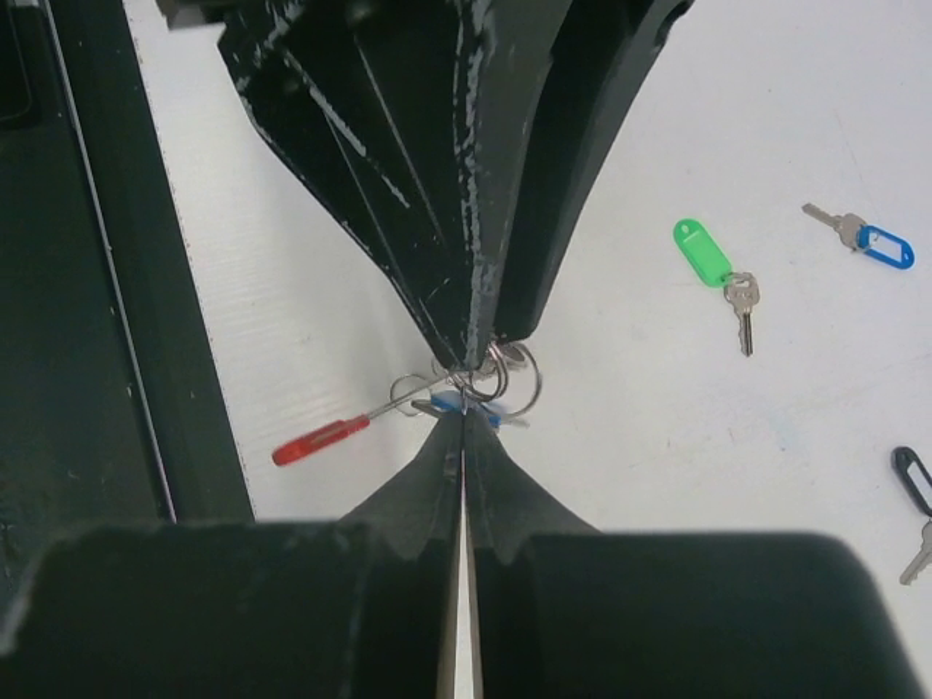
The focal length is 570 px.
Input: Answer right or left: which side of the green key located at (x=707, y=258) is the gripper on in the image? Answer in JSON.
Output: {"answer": "left"}
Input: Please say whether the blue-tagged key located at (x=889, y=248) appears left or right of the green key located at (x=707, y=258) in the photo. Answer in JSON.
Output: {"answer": "right"}
